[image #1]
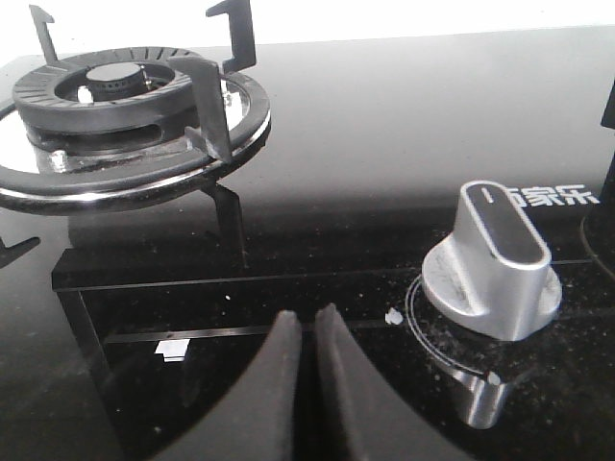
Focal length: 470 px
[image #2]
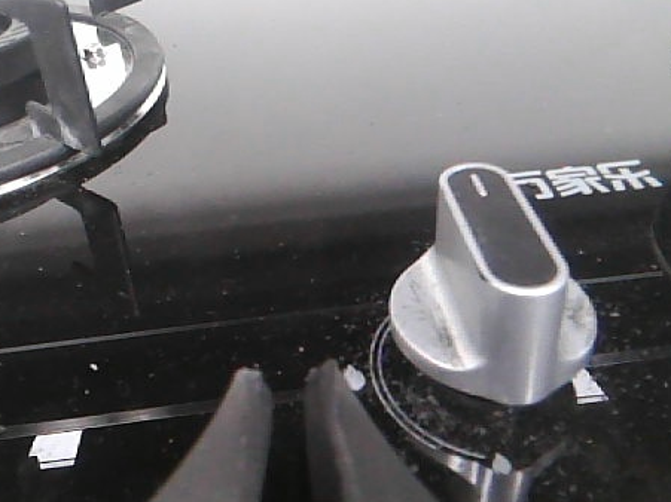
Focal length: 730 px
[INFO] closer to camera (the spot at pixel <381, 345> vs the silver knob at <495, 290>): silver knob at <495, 290>
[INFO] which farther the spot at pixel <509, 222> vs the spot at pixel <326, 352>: spot at pixel <326, 352>
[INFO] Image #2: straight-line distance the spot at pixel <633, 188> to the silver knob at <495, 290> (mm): 120
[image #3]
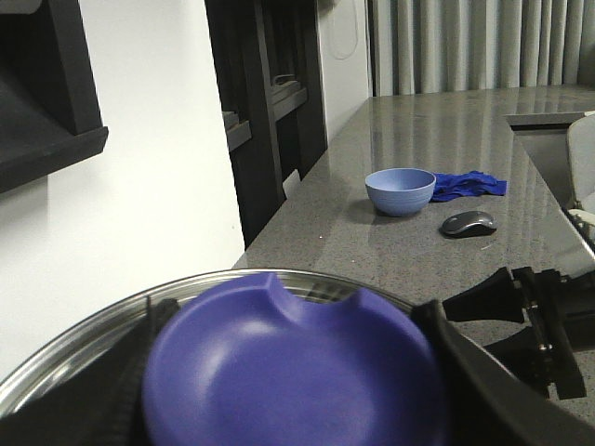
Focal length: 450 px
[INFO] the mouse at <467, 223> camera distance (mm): 827
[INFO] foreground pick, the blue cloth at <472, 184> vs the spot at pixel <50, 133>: spot at pixel <50, 133>
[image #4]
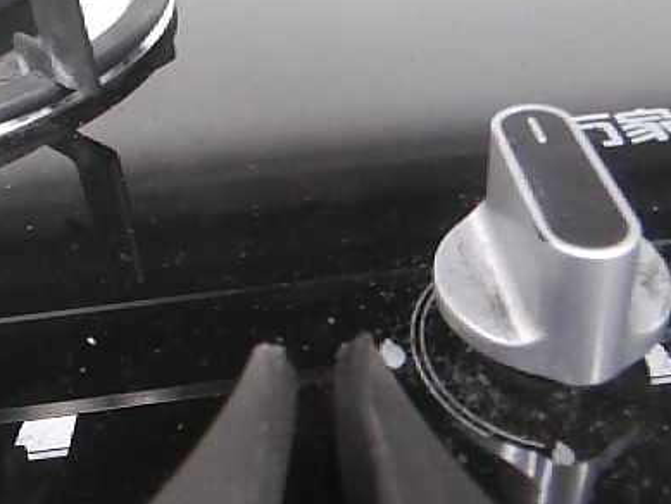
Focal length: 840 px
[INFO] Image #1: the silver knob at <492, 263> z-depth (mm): 133
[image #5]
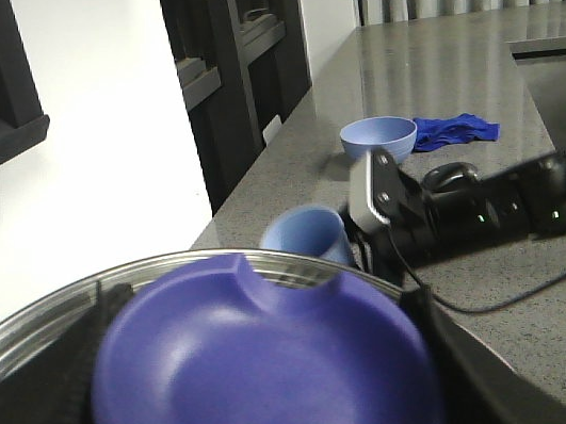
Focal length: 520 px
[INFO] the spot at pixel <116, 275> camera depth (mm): 187
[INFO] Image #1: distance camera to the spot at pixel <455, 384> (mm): 143
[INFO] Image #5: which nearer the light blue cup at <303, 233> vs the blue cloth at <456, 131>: light blue cup
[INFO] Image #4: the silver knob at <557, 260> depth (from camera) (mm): 134
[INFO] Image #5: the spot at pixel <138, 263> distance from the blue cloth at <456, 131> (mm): 965
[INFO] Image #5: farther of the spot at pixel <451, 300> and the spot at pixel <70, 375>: spot at pixel <451, 300>
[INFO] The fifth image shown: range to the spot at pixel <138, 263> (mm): 197
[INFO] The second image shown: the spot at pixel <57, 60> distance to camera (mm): 217
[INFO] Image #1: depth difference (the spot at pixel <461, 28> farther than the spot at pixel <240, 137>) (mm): 278
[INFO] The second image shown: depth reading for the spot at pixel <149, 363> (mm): 178
